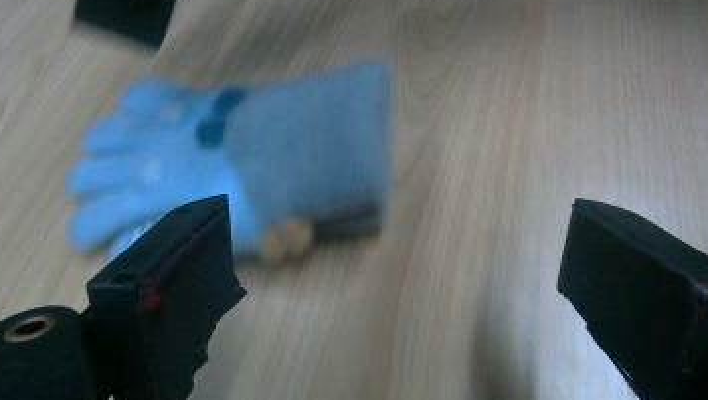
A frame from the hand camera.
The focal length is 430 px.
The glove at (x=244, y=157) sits 15 centimetres from the camera.
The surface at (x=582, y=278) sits 9 centimetres from the camera.
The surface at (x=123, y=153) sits 18 centimetres from the camera.
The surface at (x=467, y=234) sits 15 centimetres from the camera.
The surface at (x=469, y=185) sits 16 centimetres from the camera.
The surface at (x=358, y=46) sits 21 centimetres from the camera.
